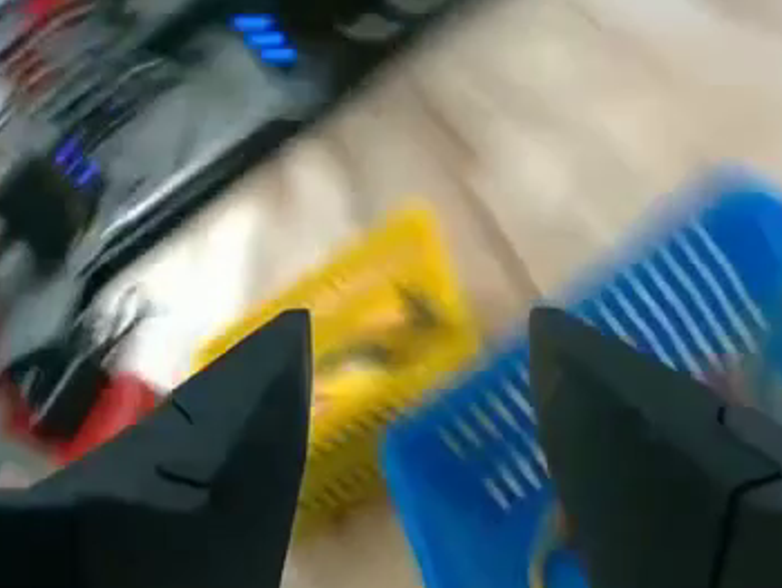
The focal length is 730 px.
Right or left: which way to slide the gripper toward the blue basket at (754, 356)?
right

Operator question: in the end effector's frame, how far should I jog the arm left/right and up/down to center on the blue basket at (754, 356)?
right: 12.7 centimeters, down: 7.8 centimeters

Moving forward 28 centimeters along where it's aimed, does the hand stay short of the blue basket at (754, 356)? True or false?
false

